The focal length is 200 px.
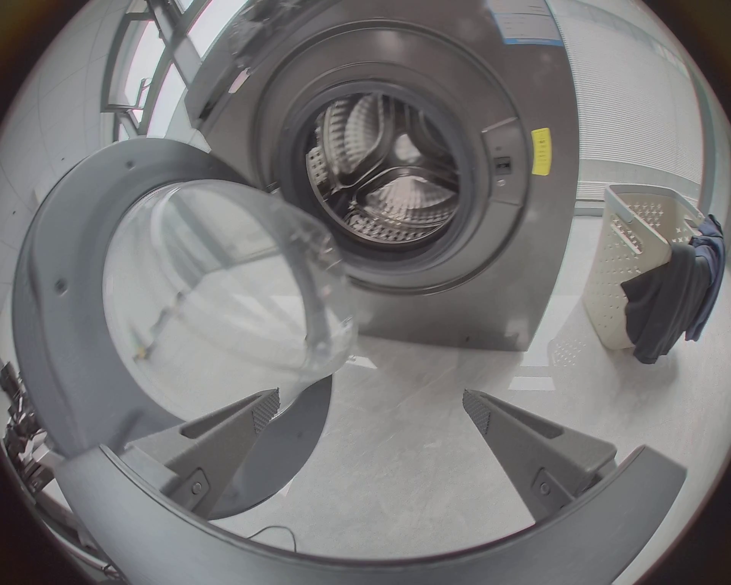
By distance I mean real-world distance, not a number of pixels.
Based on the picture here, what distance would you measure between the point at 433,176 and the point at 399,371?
21.61 inches

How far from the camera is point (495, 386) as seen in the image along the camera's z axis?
1.347 feet

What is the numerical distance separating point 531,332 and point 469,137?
0.403 meters

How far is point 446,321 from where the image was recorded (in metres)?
0.431

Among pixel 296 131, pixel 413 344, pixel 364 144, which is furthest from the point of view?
pixel 413 344

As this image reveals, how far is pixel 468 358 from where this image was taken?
489 millimetres

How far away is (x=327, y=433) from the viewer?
492mm

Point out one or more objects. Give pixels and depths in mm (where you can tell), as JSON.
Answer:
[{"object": "drum", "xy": [388, 176], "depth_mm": 511}, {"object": "open door", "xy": [191, 306]}]

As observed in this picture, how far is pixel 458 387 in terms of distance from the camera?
45.1 cm

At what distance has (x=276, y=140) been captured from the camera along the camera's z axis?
9.41 inches

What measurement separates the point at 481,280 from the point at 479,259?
4.9 cm

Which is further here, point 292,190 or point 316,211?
point 316,211

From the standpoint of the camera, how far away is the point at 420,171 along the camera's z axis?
465 millimetres

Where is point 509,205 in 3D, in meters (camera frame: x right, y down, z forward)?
(0.182, -0.111, 0.205)

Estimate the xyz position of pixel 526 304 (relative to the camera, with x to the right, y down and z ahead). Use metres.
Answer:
(0.296, 0.023, 0.306)

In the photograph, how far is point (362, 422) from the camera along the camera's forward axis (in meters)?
0.483

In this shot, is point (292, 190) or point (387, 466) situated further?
point (387, 466)

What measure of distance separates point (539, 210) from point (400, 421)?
1.716 feet
